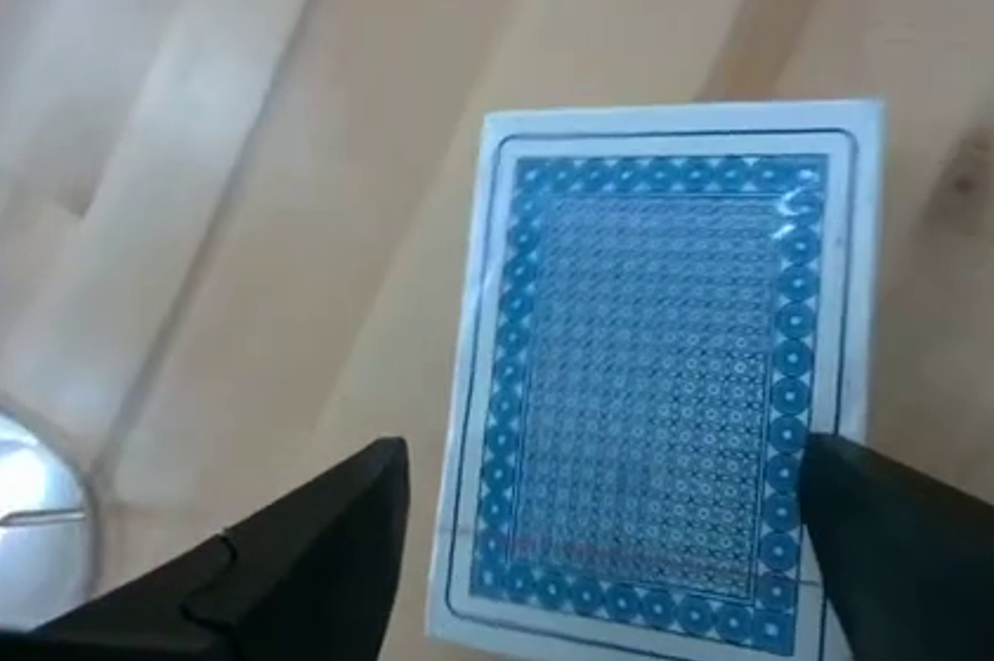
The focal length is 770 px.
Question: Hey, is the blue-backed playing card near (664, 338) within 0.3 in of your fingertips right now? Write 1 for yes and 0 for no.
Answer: 0

